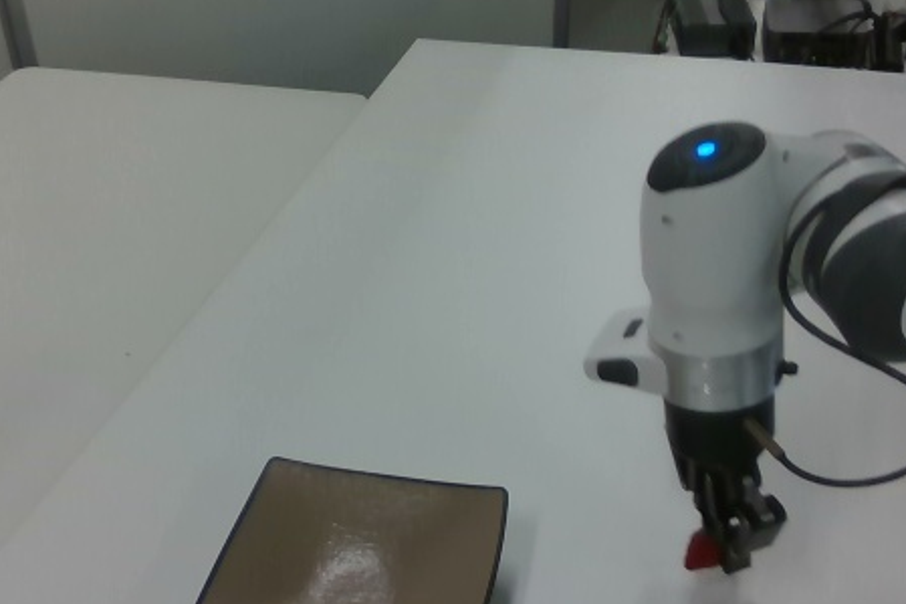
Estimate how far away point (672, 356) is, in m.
0.818
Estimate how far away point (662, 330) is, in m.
0.816
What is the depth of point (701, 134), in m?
0.769
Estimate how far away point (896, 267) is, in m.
0.695
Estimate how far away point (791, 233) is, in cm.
77.4
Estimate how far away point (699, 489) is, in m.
0.939
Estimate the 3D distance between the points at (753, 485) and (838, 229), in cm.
21.6
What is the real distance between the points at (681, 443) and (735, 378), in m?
0.082
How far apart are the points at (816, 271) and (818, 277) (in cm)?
0.4
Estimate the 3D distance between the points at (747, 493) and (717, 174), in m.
0.253
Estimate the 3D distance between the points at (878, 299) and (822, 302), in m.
0.052
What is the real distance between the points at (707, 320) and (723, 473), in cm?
15.0
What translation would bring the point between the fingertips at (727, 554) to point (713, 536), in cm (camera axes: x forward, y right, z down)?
0.7, -0.9, -1.3
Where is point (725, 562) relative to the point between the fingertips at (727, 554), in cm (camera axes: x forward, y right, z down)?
-2.4, -0.9, 0.3
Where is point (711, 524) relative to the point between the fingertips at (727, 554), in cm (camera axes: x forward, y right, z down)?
-0.2, -1.3, -2.4
